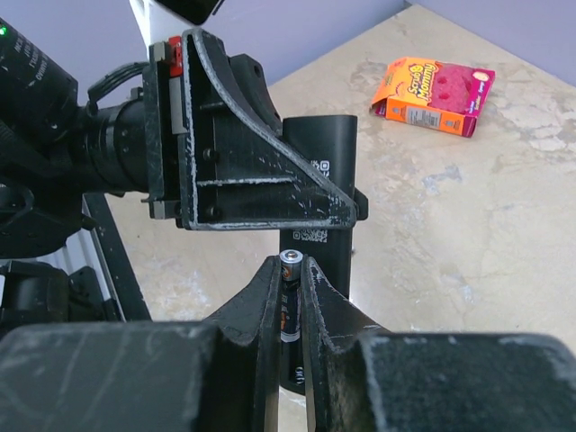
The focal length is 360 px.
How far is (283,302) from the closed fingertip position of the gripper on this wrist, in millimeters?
16

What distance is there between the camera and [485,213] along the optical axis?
45.5 centimetres

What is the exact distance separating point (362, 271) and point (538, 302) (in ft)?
0.648

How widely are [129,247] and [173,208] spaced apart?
408 millimetres

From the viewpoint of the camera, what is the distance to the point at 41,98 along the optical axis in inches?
7.38

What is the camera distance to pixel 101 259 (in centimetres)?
53.7

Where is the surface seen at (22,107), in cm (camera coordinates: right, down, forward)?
(-14.2, -5.9, 18.2)

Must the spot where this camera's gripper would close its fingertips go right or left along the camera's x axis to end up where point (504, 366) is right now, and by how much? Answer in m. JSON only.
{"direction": "right", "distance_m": 0.020}

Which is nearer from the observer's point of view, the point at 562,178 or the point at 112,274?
the point at 562,178

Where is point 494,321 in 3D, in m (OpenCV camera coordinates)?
(0.222, 0.111, 0.390)

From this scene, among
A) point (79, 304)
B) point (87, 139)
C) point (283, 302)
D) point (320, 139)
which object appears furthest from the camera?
point (79, 304)

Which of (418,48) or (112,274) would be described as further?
(418,48)

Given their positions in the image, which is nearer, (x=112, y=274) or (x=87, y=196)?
(x=112, y=274)

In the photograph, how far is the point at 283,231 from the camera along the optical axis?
18.5 cm

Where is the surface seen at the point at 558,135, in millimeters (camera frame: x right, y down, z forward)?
(371, -121, 492)

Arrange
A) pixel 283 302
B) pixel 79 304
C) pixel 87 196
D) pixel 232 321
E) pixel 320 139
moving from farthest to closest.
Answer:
pixel 87 196 → pixel 79 304 → pixel 320 139 → pixel 283 302 → pixel 232 321

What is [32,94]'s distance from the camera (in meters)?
0.182

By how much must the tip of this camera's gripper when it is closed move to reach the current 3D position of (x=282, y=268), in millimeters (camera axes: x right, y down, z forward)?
(-4, 0, -12)

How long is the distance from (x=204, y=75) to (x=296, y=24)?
21.49 inches

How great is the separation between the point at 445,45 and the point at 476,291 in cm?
45.5

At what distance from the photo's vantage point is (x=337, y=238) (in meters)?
0.173

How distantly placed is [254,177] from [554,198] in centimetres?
44.4

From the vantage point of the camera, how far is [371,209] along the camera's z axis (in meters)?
0.489

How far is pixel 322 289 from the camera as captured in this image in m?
0.104

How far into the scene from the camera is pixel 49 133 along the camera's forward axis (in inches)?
7.91

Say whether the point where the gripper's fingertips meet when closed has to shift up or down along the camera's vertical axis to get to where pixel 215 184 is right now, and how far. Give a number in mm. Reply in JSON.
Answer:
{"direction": "up", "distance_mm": 36}

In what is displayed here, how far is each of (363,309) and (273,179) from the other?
0.295m
